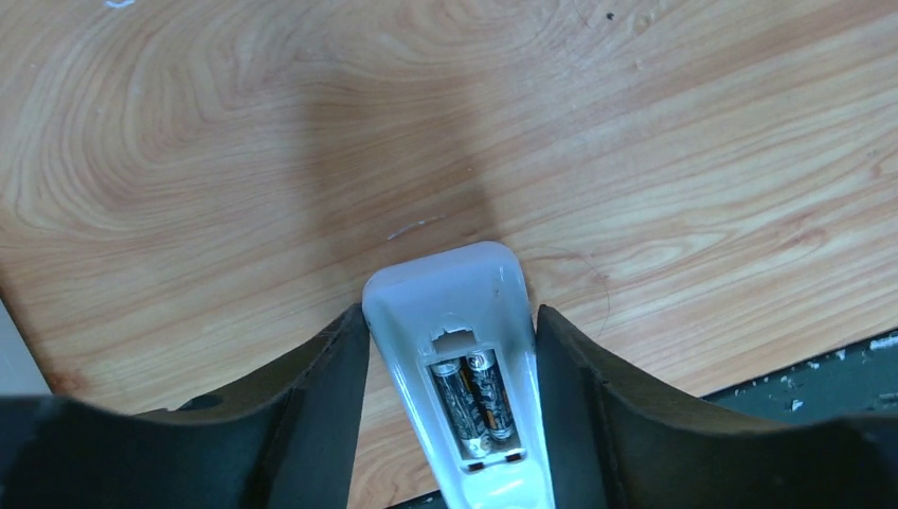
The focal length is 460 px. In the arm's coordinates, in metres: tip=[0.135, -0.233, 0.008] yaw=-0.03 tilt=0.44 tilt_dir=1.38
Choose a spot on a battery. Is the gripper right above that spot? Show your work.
Battery: pixel (481, 360)
Going straight down, the gripper lands at: (453, 312)
Gap right in the picture ≈ 0.007 m
Gap up in the picture ≈ -0.005 m
Picture right, in the arm's axes = (cos(yaw), sin(yaw)) = (cos(-0.03), sin(-0.03)) = (1.000, -0.030)
Picture up, in the arm's axes = (-sin(yaw), cos(yaw)) = (0.030, 1.000)
Move = gap right × picture right + gap up × picture up = 0.007 × (1.000, -0.030) + (-0.005) × (0.030, 1.000) = (0.007, -0.005) m
Target = tip + move = (0.135, -0.233) + (0.007, -0.005) = (0.142, -0.238) m
Length of the move = √(0.007² + (-0.005)²) = 0.009 m
Lined up (within 0.02 m)? 0.009 < 0.02, so yes
